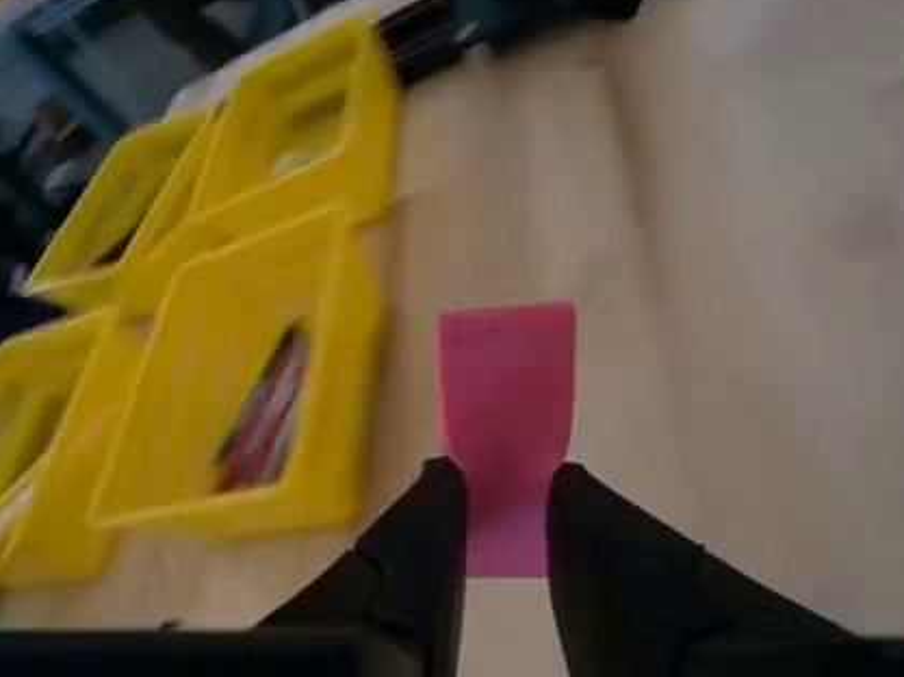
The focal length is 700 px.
**Roughly how long would you say the pink eraser is? Answer in a sentence.**
The span of the pink eraser along its longest direction is 4.2 cm.

**Width of the pink eraser please. Answer in a sentence.**
To fit around the pink eraser, the fingers should spread 1.9 cm.

**Which has the larger distance to the camera, the bin at pixel (x=287, y=278) or the pink eraser? Answer in a sentence.**
Of the bin at pixel (x=287, y=278) and the pink eraser, the one sitting further away is the bin.

**How far is the bin at pixel (x=287, y=278) from the pink eraser at pixel (x=508, y=343)? Answer in a sentence.**
The pink eraser at pixel (x=508, y=343) lies at a distance from the bin at pixel (x=287, y=278) of about 29.1 cm.

